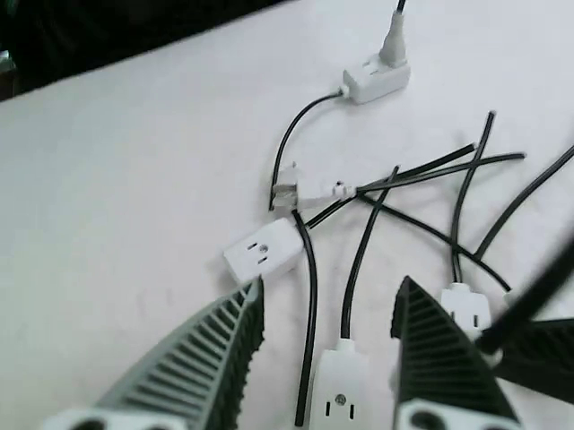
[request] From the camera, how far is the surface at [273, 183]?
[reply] 284 mm.
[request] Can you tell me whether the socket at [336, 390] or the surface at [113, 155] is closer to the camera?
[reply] The socket at [336, 390].
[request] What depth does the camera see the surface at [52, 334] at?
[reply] 261 mm.
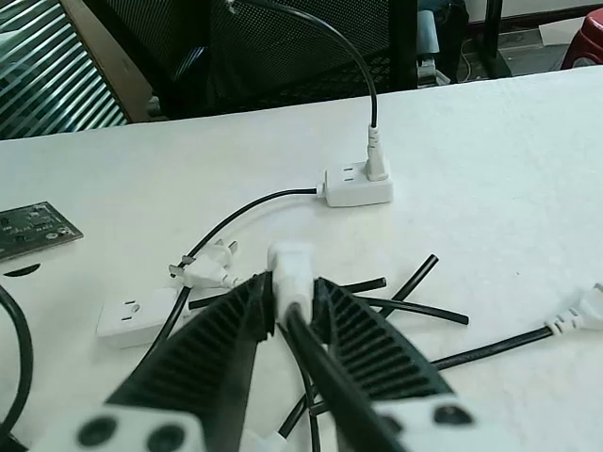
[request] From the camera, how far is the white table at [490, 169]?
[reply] 311 mm.
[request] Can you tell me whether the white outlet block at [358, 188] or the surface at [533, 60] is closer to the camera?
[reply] The white outlet block at [358, 188].
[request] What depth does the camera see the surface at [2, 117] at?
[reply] 830 mm.
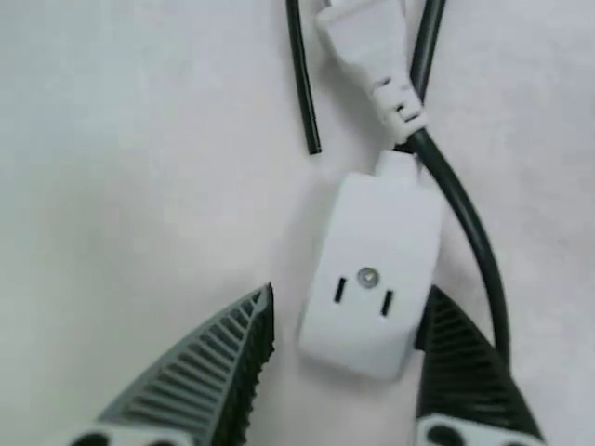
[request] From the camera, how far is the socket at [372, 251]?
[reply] 103 mm.
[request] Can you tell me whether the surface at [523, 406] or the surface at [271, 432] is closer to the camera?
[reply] The surface at [523, 406].
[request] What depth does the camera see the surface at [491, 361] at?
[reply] 92 mm.
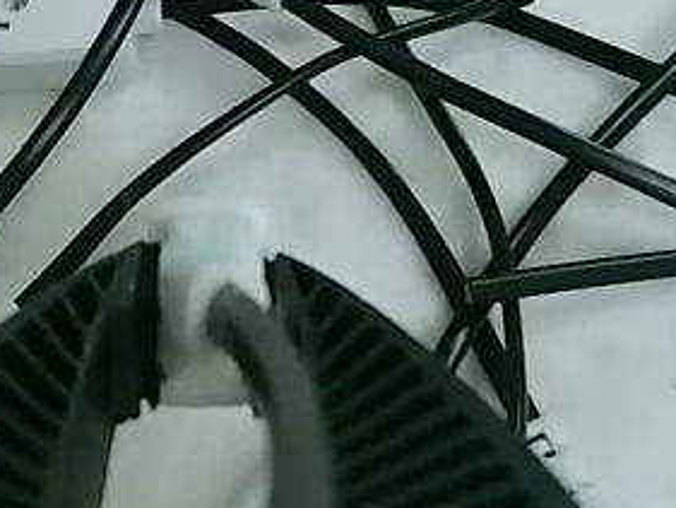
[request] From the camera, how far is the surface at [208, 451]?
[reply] 210 mm.
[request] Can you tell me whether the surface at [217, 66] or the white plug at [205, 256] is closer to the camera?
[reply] The white plug at [205, 256].
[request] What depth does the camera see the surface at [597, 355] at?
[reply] 210 mm.
